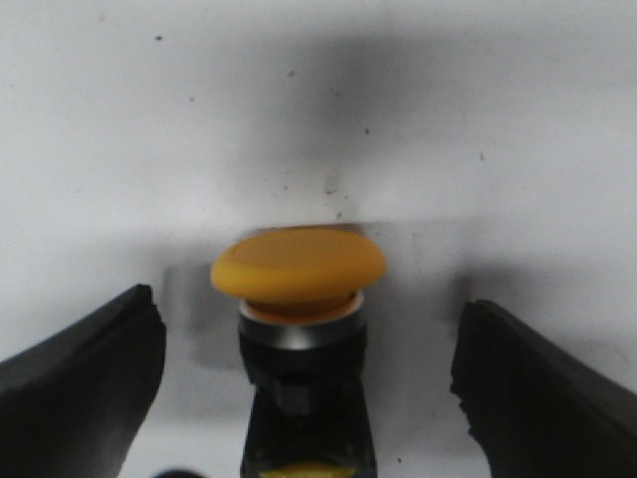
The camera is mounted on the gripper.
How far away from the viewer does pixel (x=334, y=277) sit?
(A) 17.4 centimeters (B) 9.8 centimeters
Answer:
B
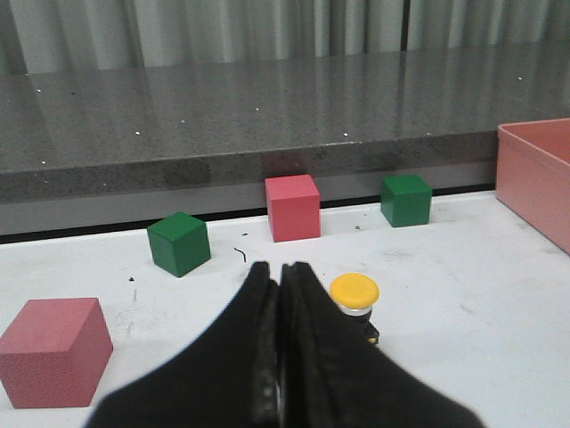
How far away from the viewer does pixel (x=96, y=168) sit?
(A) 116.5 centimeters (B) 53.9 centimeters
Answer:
B
